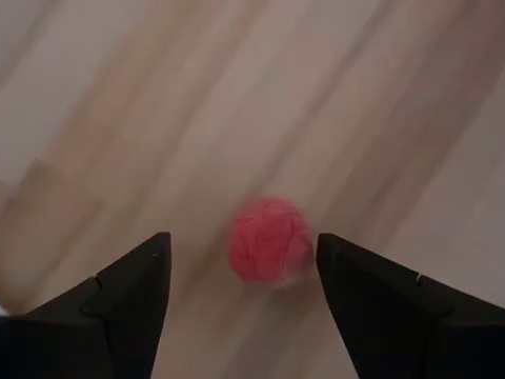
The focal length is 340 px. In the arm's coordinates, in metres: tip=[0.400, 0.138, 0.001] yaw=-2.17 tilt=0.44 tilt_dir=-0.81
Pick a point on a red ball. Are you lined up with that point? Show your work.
Red ball: pixel (269, 242)
Spot straight below the gripper: (245, 252)
Offset right in the picture ≈ 0.006 m
Offset up in the picture ≈ 0.003 m
Picture right, in the arm's axes = (cos(yaw), sin(yaw)) = (cos(-2.17), sin(-2.17)) = (-0.564, -0.826)
Picture up, in the arm's axes = (-sin(yaw), cos(yaw)) = (0.826, -0.564)
Move = offset right × picture right + offset up × picture up = 0.006 × (-0.564, -0.826) + 0.003 × (0.826, -0.564) = (-0.001, -0.007) m
Goal = tip + move = (0.400, 0.138) + (-0.001, -0.007) = (0.399, 0.131) m
Distance to move = √((-0.001)² + (-0.007)²) = 0.007 m
Lined up (within 0.02 m)? 0.007 < 0.02, so yes
